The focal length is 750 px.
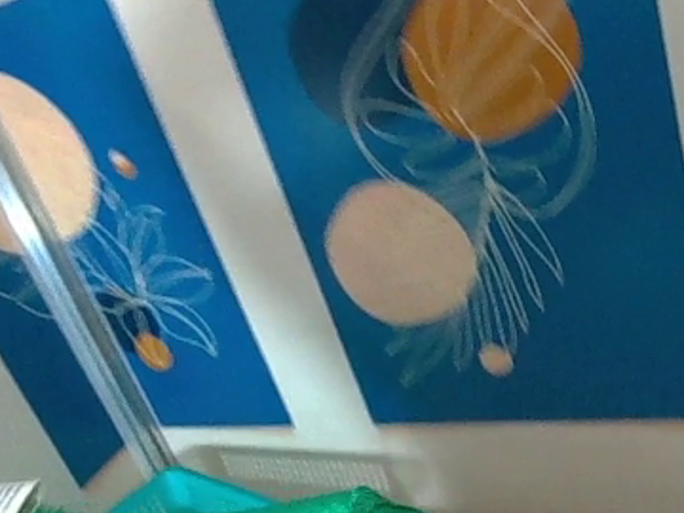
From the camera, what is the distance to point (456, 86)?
698 mm

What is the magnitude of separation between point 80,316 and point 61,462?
0.202m

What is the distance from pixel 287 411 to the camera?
0.997m

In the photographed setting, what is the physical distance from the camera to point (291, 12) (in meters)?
0.739

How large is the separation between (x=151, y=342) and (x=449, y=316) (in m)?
0.458

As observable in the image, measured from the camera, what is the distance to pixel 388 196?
2.568 feet

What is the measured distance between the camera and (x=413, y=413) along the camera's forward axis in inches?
35.53

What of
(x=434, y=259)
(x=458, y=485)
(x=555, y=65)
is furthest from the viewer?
(x=458, y=485)

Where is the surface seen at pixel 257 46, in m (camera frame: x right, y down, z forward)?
(-0.085, -0.212, 0.773)

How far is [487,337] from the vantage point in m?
0.806

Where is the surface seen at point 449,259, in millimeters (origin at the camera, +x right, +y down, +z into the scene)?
(113, 4, 783)

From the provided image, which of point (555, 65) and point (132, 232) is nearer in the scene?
point (555, 65)

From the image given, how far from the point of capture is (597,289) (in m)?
0.724

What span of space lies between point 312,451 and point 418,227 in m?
0.392

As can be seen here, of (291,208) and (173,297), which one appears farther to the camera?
(173,297)

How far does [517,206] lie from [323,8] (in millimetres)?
265

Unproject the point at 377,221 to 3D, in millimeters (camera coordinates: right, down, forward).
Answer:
(38, -37, 802)

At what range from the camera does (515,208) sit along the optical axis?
72.4 cm

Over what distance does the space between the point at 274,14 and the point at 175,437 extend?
0.665m

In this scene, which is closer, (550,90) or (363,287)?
(550,90)

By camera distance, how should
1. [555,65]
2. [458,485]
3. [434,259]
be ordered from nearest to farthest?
[555,65], [434,259], [458,485]

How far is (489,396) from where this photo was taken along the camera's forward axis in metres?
0.839

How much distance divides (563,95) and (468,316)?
26.1cm
